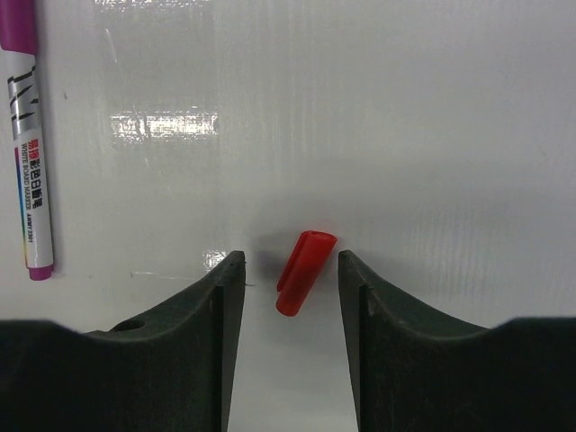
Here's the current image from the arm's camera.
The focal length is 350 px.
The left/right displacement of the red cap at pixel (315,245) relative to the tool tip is 1 cm right.
